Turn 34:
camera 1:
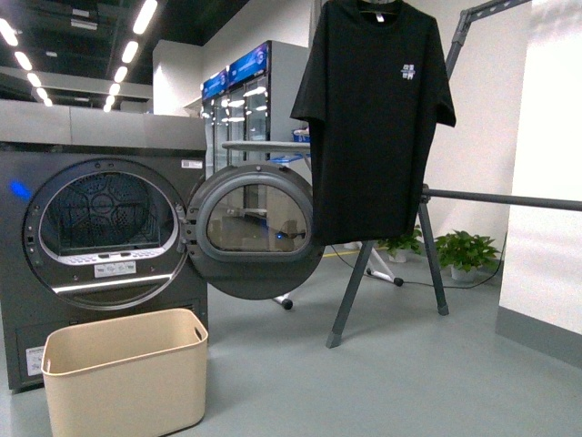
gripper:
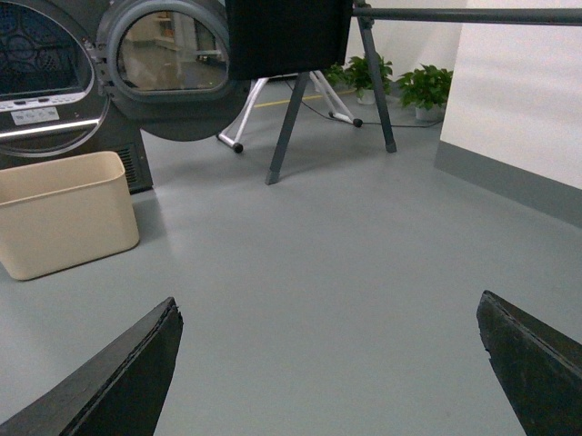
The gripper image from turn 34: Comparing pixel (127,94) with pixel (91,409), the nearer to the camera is pixel (91,409).
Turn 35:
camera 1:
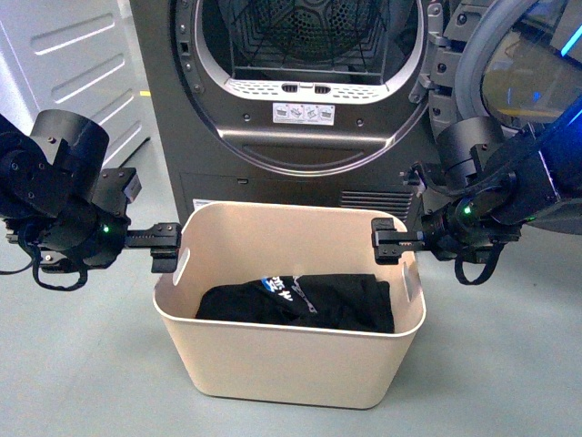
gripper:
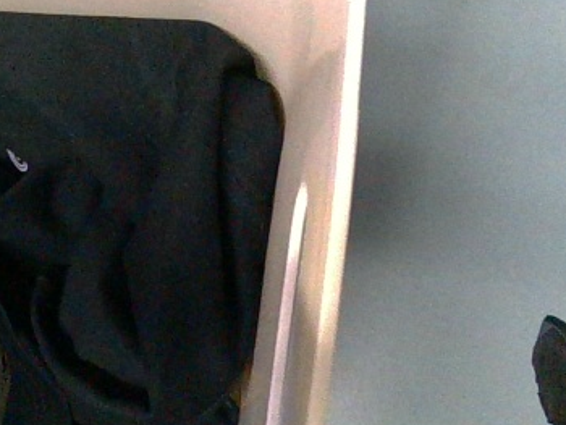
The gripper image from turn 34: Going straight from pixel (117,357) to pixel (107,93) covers 126.6 cm.
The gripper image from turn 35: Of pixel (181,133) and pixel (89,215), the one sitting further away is pixel (89,215).
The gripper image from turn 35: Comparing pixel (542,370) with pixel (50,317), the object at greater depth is pixel (50,317).
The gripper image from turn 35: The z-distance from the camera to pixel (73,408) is 27.1 cm.
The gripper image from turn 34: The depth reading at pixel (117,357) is 7.4 cm.
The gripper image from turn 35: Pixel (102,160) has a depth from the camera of 26.1 cm.
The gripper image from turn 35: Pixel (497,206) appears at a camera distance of 36.7 cm.
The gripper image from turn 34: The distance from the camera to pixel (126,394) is 7.3 cm.
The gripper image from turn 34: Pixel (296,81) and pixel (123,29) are 59.9 cm apart.
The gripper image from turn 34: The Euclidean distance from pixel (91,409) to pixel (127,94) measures 125.4 cm.
